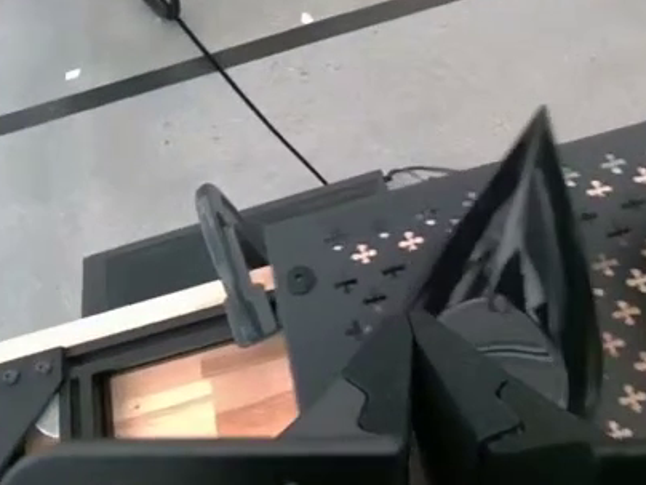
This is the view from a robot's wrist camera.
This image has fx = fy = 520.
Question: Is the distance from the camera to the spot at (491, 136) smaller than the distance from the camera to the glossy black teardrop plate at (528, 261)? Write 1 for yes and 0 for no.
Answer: 0

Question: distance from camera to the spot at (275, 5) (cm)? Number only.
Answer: 152.2

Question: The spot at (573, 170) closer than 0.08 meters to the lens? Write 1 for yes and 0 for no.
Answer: 0

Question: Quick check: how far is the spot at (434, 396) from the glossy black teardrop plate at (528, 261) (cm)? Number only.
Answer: 5.9

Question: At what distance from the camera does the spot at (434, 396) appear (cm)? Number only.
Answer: 7.9

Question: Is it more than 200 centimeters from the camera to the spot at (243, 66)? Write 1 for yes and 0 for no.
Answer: 0

